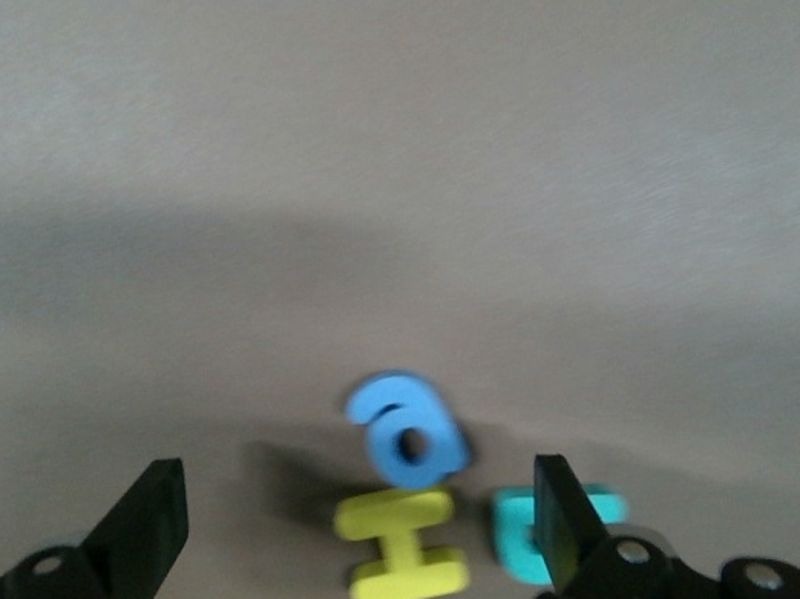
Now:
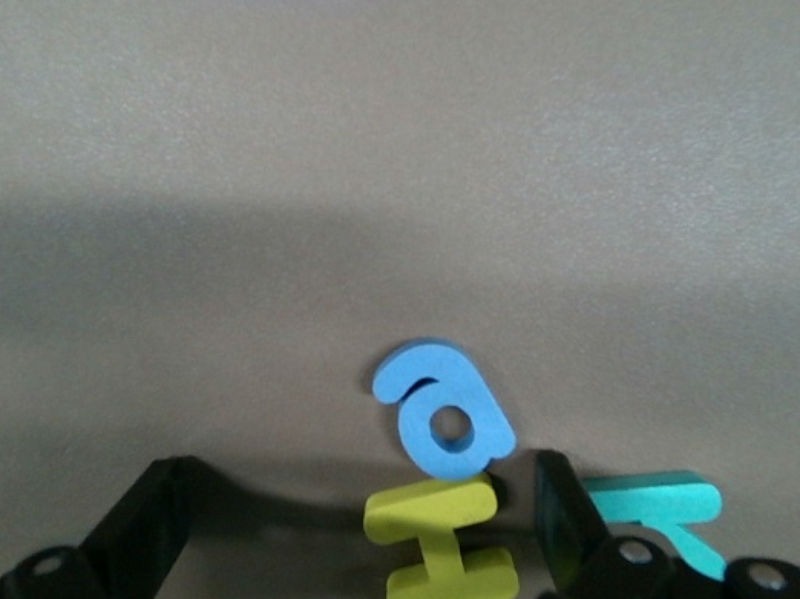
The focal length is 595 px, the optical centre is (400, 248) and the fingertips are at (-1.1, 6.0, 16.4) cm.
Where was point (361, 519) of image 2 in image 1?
[334, 519]
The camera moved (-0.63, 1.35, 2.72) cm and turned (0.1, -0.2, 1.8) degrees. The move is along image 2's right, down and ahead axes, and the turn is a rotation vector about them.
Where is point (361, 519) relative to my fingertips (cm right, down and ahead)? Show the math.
In image 1: (334, 519)
Lens distortion: small
Corrected for the turn = (334, 519) rotated by (-0.1, 0.2, -1.8) degrees = (345, 522)
Disparity in x = 345 − 361 = -16 px
Pixels from centre = 345 − 400 = -55 px
Depth = (focal length × move right − pixels from centre × move ahead) ÷ disparity = (595 × (-0.63) − (-55) × 2.72) ÷ (-16) = (-374.85 − (-149.6)) ÷ (-16) = -225.25 ÷ (-16) = 14.1 cm
Right of the camera = (x − centre x) × depth ÷ focal length = (361 − 400) × 14.1 ÷ 595 = -0.9 cm
Down from the camera = (y − centre y) × depth ÷ focal length = (519 − 248) × 14.1 ÷ 595 = 6.4 cm
From the fingertips = (right, down, depth) − fingertips = (-0.9, 6.4, 14.1) − (-1.1, 6.0, 16.4) = (0.2, 0.4, -2.3) cm
Between the fingers? yes
